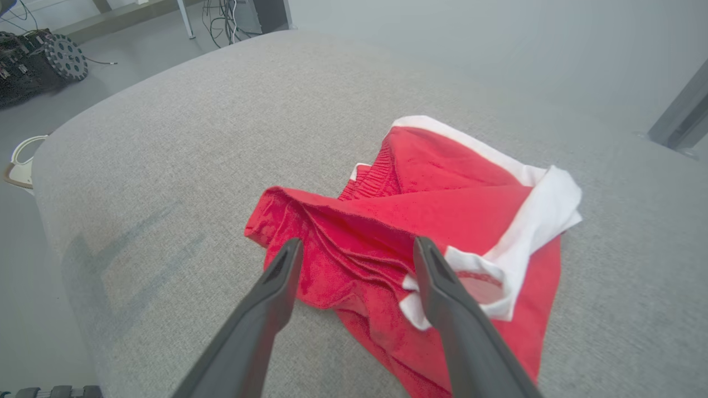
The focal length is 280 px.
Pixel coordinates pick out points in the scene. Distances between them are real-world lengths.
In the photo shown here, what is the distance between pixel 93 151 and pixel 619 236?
502 millimetres

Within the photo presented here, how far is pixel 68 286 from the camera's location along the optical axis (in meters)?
0.20

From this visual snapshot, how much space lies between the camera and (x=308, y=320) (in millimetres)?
161

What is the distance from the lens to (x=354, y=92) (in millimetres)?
331

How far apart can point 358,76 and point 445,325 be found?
0.35m

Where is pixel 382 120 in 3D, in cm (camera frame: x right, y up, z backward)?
(2.9, 8.0, -28.8)

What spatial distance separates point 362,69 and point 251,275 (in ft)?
1.01

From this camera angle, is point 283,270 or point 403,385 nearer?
point 283,270

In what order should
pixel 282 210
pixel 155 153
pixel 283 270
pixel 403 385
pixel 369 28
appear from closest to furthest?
1. pixel 283 270
2. pixel 403 385
3. pixel 282 210
4. pixel 155 153
5. pixel 369 28

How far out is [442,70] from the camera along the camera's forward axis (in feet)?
1.25

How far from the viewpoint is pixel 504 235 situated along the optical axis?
0.14 meters

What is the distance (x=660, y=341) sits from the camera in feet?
0.44

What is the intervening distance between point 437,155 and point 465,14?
554 mm

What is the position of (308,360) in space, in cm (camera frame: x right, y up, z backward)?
(-2.6, -9.1, -14.8)

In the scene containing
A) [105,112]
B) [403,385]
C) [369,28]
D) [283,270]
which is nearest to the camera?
[283,270]

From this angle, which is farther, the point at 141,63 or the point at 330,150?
the point at 141,63

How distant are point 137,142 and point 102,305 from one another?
0.622 feet

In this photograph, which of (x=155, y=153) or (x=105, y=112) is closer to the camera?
(x=155, y=153)

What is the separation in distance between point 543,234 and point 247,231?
0.508 feet

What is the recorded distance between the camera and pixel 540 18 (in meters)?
0.50

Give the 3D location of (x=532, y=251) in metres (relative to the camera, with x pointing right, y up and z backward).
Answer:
(0.089, -0.026, -0.134)

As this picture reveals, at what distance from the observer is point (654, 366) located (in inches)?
4.97

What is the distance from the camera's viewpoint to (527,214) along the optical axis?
0.456ft
